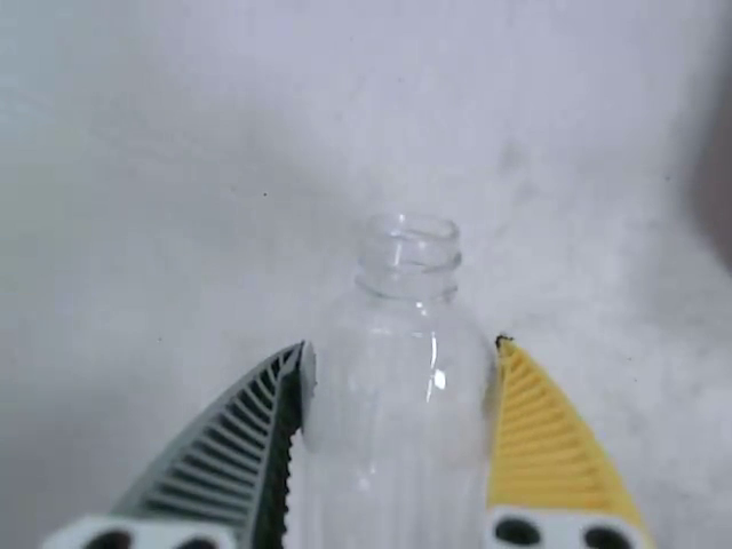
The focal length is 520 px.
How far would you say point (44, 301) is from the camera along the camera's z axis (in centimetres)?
17.4

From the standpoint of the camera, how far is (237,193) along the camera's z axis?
0.567 ft

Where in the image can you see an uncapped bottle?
(395, 402)

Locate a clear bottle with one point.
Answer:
[402,430]

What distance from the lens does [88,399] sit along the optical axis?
17.9 centimetres

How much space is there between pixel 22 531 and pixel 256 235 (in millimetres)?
137

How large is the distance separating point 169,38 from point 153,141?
0.109ft

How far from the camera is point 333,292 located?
0.177 m

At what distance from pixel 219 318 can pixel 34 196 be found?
7.2 cm

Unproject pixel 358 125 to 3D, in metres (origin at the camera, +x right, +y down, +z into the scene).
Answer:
(0.000, -0.049, 0.171)

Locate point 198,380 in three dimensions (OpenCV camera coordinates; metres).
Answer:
(-0.055, 0.037, 0.179)

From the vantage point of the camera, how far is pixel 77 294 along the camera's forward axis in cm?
17.6

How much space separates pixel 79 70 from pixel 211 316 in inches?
3.52

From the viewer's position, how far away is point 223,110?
0.557ft

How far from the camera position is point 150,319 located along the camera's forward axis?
6.98 inches

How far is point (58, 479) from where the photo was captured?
0.590ft
